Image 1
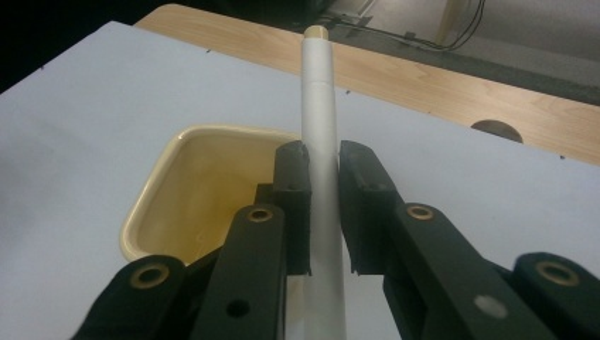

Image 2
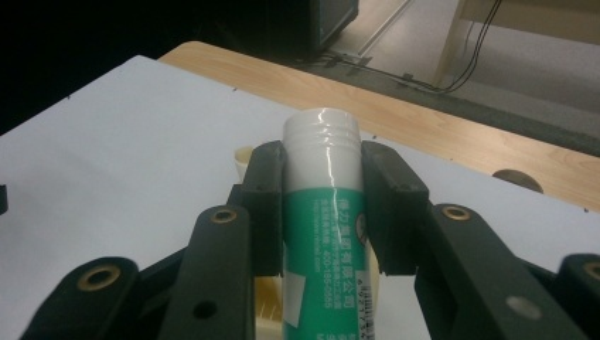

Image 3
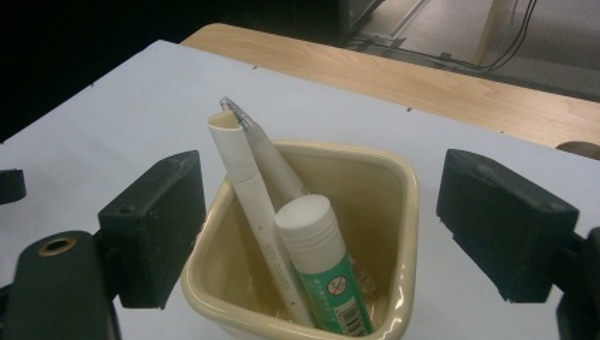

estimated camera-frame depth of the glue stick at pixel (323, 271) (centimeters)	13.3
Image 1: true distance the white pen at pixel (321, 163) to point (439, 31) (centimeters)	159.3
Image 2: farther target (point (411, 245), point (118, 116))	point (118, 116)
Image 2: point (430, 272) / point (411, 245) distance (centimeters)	0.9
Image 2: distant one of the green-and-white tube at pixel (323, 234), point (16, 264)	point (16, 264)
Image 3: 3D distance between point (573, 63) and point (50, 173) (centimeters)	179.6
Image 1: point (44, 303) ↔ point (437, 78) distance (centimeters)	43.5
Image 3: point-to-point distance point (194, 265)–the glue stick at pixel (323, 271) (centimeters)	5.3
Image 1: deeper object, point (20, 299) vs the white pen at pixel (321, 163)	point (20, 299)
